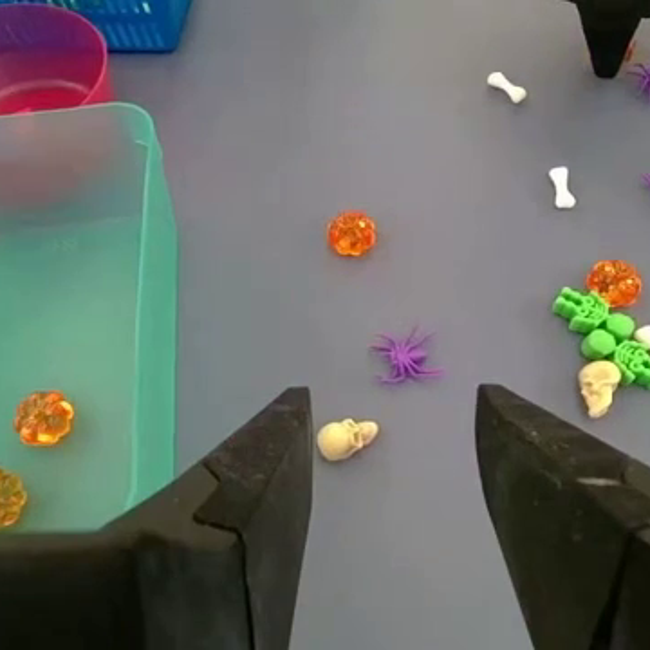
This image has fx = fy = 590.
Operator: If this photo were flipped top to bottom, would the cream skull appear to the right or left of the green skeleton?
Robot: left
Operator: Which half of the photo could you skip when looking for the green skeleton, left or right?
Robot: left
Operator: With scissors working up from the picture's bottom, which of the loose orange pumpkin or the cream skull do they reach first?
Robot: the cream skull
